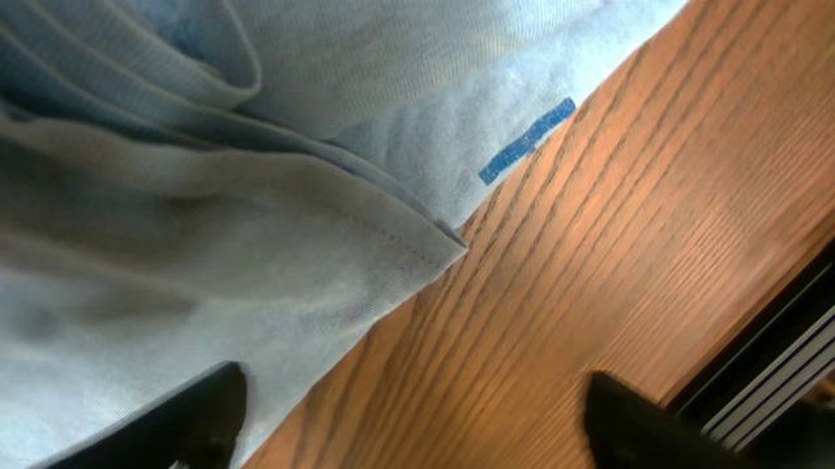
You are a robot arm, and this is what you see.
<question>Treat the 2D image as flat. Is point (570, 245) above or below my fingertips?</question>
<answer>above</answer>
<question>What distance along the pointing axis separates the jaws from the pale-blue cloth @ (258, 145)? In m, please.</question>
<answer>0.023 m</answer>
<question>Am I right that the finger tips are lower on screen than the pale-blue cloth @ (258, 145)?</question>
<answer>yes</answer>
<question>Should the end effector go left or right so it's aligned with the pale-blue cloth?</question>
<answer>left</answer>
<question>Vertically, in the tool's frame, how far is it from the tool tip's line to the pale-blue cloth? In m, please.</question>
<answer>up by 0.049 m</answer>
